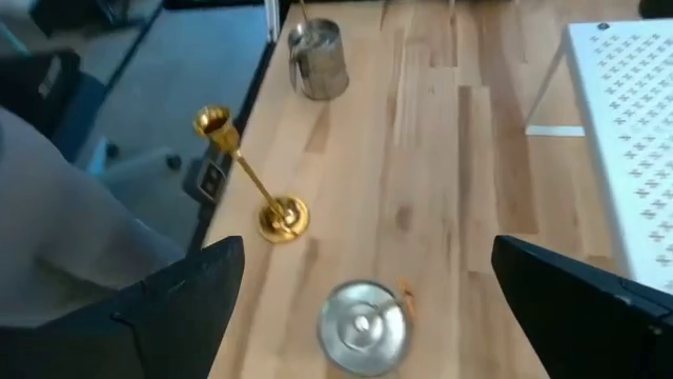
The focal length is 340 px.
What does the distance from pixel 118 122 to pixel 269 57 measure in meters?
1.650

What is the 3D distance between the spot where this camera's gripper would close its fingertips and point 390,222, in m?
0.315

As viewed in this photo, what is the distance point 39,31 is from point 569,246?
3.501 meters

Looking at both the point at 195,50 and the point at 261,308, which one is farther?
the point at 195,50

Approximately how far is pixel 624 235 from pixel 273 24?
61.3cm

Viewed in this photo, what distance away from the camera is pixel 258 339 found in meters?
0.375

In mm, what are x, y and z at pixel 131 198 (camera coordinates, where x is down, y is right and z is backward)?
(38, -973, -1559)

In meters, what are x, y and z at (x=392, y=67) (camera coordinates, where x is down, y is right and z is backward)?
(-0.197, 0.080, -0.550)

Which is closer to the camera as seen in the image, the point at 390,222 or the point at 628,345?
the point at 628,345

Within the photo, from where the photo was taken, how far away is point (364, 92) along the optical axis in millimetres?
533

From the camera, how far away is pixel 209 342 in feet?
0.277

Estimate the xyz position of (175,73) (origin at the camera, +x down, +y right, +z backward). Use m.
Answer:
(-0.685, -0.984, -1.983)

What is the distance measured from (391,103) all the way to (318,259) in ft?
0.848

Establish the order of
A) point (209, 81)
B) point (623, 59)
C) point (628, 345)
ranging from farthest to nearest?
1. point (209, 81)
2. point (623, 59)
3. point (628, 345)

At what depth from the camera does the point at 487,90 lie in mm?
498

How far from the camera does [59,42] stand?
8.054 feet

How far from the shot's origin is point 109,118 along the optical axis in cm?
186.6

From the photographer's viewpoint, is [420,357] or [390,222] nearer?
[420,357]

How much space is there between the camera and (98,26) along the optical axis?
2515 mm

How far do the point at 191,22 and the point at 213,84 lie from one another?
69.3 cm

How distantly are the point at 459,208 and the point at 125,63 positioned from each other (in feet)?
7.926

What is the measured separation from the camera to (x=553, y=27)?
54.1cm

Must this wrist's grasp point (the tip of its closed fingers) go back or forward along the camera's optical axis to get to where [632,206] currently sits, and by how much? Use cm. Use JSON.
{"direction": "forward", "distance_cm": 12.2}

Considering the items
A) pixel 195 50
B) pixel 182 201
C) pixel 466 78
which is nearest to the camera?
pixel 466 78

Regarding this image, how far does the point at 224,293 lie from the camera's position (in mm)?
91

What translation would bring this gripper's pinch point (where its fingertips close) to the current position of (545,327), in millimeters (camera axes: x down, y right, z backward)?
(16, 40, 25)

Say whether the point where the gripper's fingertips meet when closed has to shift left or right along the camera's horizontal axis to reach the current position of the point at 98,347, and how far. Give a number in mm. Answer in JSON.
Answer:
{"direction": "left", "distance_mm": 47}
